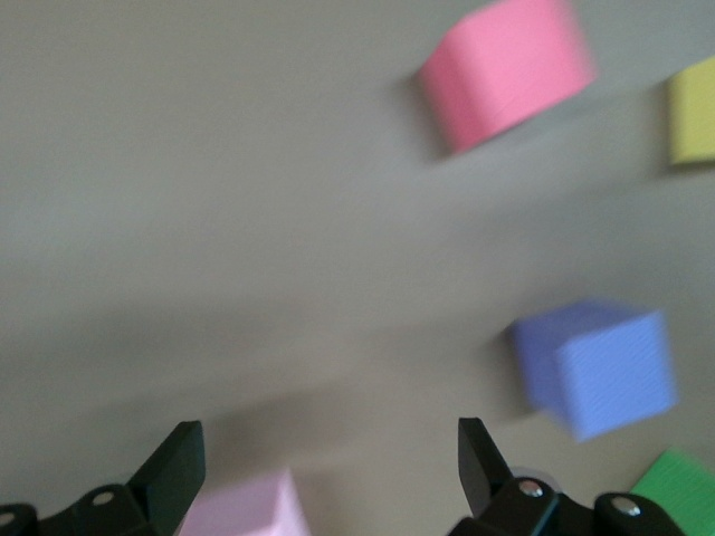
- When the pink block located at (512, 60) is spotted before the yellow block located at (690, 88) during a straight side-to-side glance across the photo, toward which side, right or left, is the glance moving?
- right
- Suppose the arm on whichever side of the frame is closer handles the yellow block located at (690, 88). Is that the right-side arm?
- yes
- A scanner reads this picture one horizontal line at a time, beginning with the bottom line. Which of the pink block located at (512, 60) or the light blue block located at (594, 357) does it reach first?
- the light blue block
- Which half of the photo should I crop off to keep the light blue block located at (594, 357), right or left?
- left
